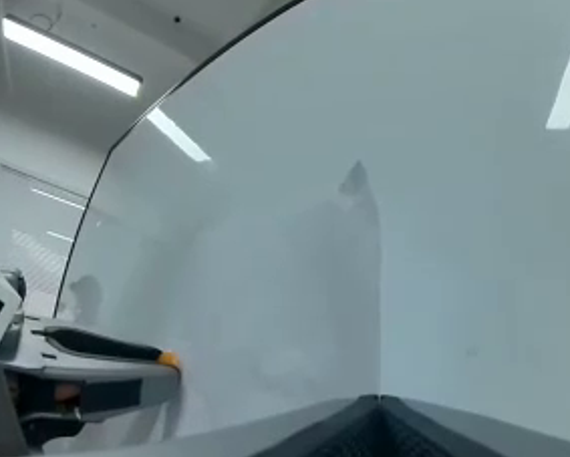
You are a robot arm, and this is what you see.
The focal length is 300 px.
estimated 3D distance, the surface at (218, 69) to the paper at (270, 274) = 455 millimeters
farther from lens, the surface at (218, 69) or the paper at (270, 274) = the surface at (218, 69)
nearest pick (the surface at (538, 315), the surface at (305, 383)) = the surface at (538, 315)
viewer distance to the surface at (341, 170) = 209 millimeters
